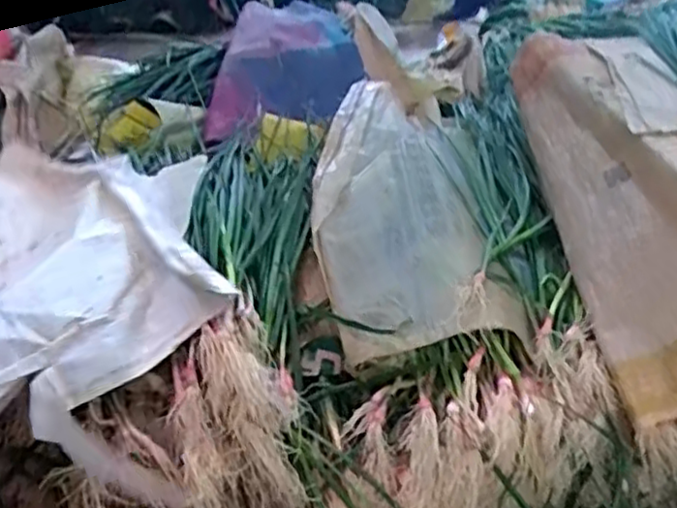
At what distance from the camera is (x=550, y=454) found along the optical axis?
69.9cm

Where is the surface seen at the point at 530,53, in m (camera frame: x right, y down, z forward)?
(0.255, -0.266, 0.920)

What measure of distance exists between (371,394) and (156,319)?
0.788ft

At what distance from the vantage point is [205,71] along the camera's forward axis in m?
1.330

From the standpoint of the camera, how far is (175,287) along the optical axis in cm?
75.7

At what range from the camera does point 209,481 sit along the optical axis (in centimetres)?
67.9

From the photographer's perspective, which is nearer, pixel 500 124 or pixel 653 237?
pixel 653 237

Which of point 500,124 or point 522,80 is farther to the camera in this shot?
point 500,124

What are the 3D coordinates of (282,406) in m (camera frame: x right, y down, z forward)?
(-0.058, 0.157, 0.714)

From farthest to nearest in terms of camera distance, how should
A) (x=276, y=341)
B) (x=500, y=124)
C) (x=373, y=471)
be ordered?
1. (x=500, y=124)
2. (x=276, y=341)
3. (x=373, y=471)

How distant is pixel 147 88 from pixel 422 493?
88.8 centimetres

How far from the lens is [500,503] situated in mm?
706

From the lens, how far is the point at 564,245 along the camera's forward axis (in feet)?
2.602

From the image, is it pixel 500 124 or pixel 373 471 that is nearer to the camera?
pixel 373 471

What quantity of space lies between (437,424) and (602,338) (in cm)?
20.4

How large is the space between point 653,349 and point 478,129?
1.661 ft

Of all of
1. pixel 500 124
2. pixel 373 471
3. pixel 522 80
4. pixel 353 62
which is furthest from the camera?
pixel 353 62

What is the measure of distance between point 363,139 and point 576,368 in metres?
0.428

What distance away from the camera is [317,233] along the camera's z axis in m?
0.841

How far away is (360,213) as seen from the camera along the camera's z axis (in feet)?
2.771

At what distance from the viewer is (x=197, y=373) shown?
2.284 feet

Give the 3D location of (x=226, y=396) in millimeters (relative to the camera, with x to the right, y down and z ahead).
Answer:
(-110, 139, 679)

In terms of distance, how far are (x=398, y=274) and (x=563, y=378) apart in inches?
8.08
